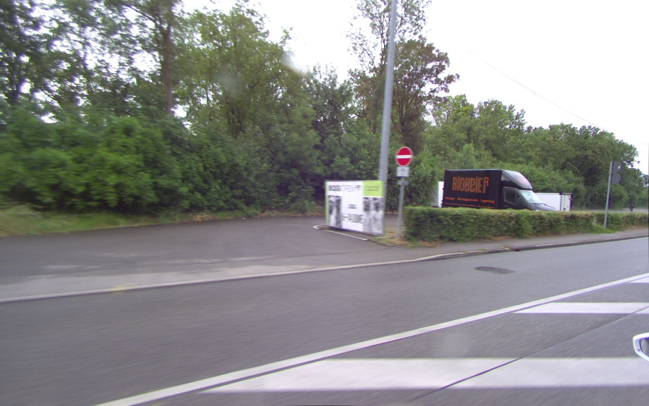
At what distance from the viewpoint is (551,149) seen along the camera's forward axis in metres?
60.4

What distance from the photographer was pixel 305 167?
75.7 ft

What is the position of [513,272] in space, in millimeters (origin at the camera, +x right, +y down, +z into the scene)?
(4039, 1401, 7212)

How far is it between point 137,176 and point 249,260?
31.5 feet

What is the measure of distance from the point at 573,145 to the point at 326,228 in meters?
68.2

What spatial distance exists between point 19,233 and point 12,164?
283cm

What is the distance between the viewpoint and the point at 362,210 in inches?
463

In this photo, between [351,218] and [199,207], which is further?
[199,207]

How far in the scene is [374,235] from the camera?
1083 cm

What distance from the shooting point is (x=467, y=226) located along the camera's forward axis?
1193cm

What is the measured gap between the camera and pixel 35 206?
1278 cm

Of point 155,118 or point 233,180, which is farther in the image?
point 233,180

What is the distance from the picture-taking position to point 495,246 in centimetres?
1054

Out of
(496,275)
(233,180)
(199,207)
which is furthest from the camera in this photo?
(233,180)

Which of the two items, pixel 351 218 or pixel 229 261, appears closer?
pixel 229 261

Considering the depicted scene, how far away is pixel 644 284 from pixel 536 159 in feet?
208

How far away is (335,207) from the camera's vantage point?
1306cm

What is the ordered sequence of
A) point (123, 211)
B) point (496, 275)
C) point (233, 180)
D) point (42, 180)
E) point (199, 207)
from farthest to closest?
point (233, 180)
point (199, 207)
point (123, 211)
point (42, 180)
point (496, 275)

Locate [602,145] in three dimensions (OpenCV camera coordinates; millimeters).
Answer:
(58292, -12218, 70402)

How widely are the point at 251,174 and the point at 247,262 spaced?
43.5 feet

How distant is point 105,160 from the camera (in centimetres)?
1329

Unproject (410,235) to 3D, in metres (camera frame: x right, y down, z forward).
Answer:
(2.65, 0.92, 10.62)

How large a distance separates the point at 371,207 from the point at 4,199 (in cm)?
1326
